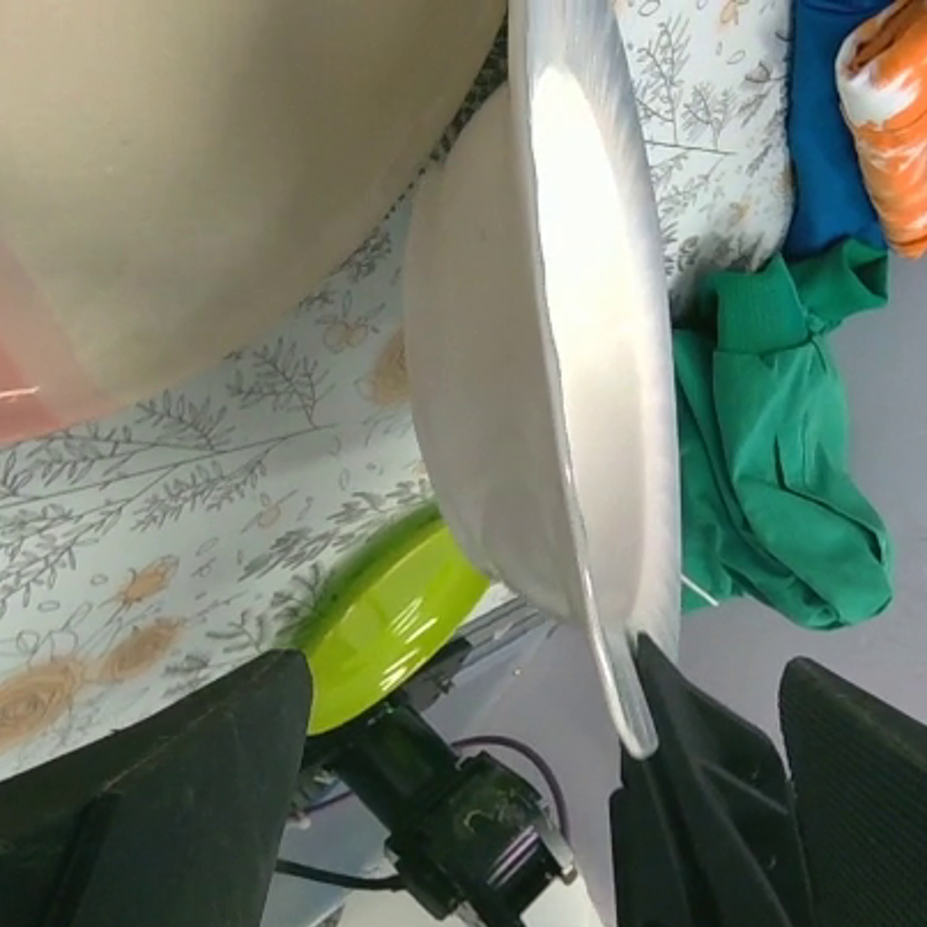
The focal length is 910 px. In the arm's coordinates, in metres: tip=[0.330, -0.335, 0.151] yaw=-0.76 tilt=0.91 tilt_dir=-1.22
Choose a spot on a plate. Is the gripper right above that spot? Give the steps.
Plate: at (86, 194)
Spot straight below the gripper: (74, 267)
Offset right in the picture ≈ 0.010 m
Offset up in the picture ≈ 0.012 m
Picture right, in the arm's axes = (cos(yaw), sin(yaw)) = (cos(-0.76), sin(-0.76)) = (0.725, -0.689)
Picture up, in the arm's axes = (-sin(yaw), cos(yaw)) = (0.689, 0.725)
Move = offset right * picture right + offset up * picture up = 0.010 * (0.725, -0.689) + 0.012 * (0.689, 0.725) = (0.016, 0.002) m
New position = tip + move = (0.330, -0.335) + (0.016, 0.002) = (0.346, -0.333) m
Length of the move = sqrt(0.016^2 + 0.002^2) = 0.016 m
Lined up (within 0.02 m)? 0.016 < 0.02, so yes
